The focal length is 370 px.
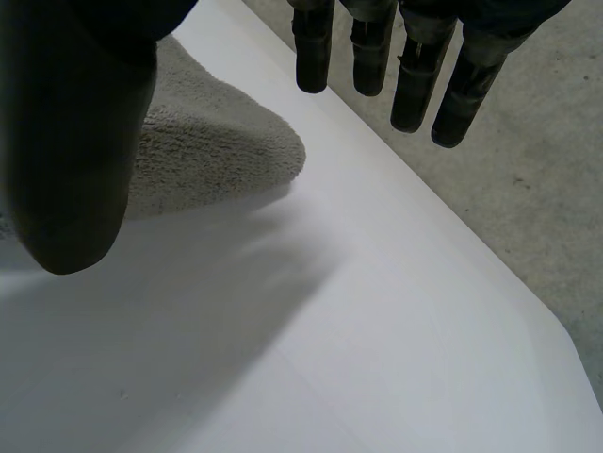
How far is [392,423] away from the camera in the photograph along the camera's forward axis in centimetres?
19.4

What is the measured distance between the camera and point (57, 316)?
0.416 ft

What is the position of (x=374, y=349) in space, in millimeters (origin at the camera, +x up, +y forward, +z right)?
(-77, 226, 46)

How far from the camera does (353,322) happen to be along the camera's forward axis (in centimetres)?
23.1

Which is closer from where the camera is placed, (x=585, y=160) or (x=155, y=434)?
(x=155, y=434)

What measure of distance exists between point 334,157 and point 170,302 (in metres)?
0.305

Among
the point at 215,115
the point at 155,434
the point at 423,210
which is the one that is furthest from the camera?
the point at 423,210

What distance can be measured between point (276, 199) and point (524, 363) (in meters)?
0.307

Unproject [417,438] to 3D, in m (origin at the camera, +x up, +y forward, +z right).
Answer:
(-0.115, 0.198, 0.064)

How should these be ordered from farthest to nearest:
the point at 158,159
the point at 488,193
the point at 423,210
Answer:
the point at 488,193
the point at 423,210
the point at 158,159

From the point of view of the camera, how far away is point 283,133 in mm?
244

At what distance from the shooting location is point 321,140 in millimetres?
436

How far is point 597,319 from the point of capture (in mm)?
597

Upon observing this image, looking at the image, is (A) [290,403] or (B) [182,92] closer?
(A) [290,403]

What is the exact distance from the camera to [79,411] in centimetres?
11.3

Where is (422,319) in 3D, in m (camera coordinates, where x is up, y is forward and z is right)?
(-0.075, 0.291, 0.098)

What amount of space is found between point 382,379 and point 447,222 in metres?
0.403

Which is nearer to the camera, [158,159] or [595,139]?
[158,159]

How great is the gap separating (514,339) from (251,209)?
0.341m

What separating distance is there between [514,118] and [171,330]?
0.609m

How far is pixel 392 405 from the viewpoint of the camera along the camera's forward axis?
0.666 ft

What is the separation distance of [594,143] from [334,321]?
550 millimetres

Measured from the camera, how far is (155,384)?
0.434 feet
